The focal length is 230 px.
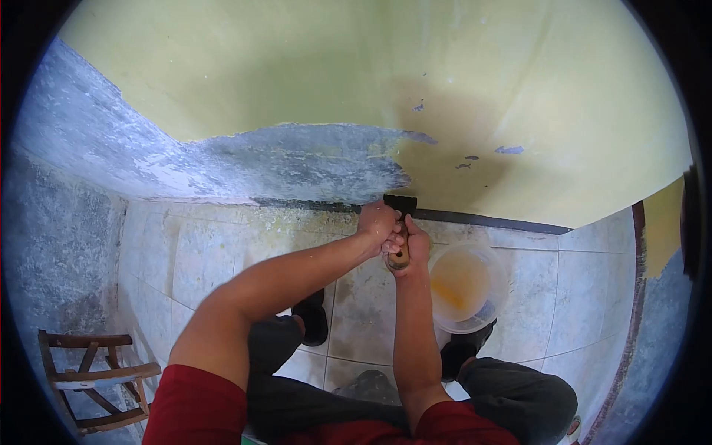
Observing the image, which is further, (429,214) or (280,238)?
(280,238)

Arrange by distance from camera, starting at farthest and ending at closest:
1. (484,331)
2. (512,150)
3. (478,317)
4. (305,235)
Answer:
(305,235)
(484,331)
(478,317)
(512,150)

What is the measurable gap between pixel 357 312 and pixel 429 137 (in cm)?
53.3

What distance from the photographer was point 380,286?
0.646m

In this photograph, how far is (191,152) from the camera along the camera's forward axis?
367 millimetres

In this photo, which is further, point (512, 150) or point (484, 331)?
point (484, 331)

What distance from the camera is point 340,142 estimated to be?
1.044ft

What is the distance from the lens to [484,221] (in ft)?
1.949

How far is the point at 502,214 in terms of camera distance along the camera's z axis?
49.2cm

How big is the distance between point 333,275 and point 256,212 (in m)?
0.551

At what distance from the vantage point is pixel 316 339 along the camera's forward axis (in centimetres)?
63.0

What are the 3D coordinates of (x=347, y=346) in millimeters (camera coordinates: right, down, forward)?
(-12, 376, 622)

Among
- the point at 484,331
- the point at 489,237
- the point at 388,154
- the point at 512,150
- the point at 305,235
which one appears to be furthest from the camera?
the point at 305,235

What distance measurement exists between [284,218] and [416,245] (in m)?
0.502

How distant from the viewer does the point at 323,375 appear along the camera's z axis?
60.8cm

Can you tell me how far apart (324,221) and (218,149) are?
41.6 cm

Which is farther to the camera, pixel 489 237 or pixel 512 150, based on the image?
pixel 489 237

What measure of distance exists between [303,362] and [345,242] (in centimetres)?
51.7

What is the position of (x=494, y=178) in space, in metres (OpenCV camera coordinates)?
(0.253, -0.078, 0.339)

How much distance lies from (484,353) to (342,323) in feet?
1.531

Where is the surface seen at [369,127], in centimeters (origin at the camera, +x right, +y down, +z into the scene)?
(2.4, -12.3, 27.4)

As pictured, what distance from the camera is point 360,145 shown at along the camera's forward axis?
0.323m

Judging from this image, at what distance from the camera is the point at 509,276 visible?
22.62 inches
